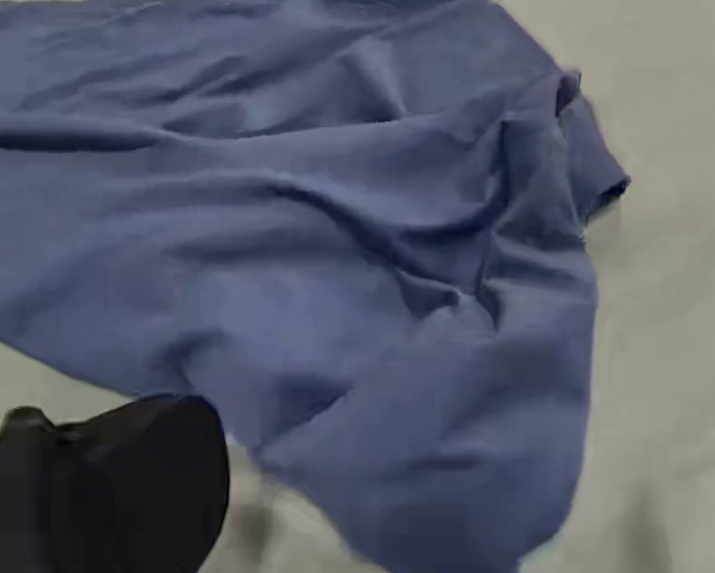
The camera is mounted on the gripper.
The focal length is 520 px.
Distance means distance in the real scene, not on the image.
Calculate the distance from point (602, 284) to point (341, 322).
About 10.2 centimetres.
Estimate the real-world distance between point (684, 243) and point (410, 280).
About 12.0 centimetres.
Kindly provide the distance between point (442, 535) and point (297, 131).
About 18.1 centimetres.
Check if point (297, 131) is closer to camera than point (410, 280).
No.
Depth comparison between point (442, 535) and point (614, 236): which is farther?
Point (614, 236).
